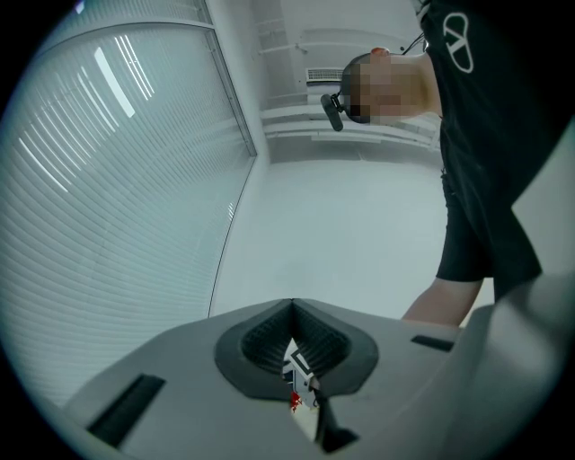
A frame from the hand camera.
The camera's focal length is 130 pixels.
depth at the surface at (229, 177): 787 mm
camera depth of the surface at (396, 137): 1012 mm
distance between the surface at (407, 239) and the surface at (262, 137): 1534 mm
lens-to-surface at (407, 239) distance: 824 mm
range to the surface at (342, 252): 870 mm
camera depth of the surface at (262, 137): 1145 mm
the surface at (347, 190) distance from viewpoint: 1090 mm
measured depth of the surface at (276, 183): 1242 mm
